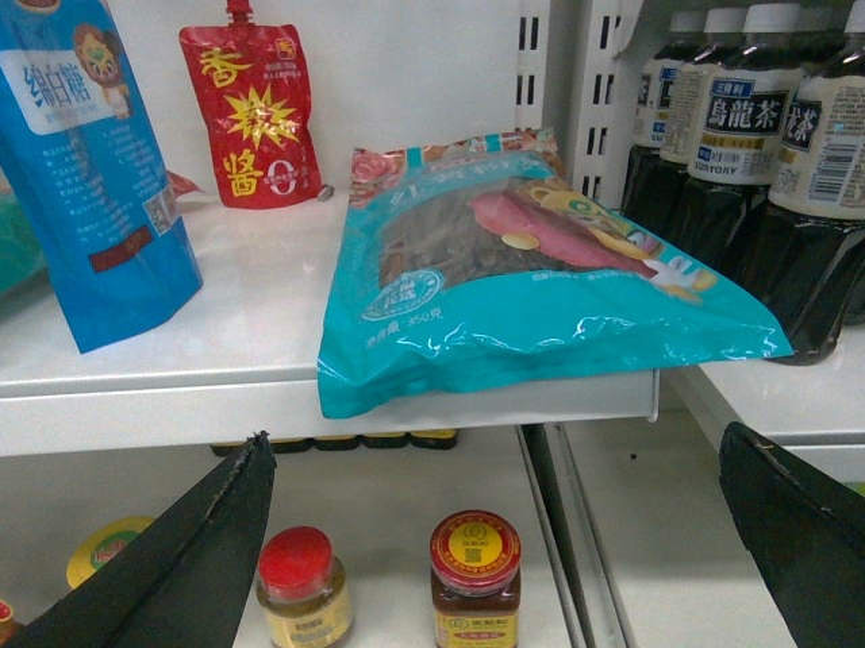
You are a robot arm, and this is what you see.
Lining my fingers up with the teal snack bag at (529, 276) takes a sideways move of 1.3 inches right.
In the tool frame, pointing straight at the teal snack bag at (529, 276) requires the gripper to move down.
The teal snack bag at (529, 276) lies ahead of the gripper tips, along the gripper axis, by 6.3 inches.
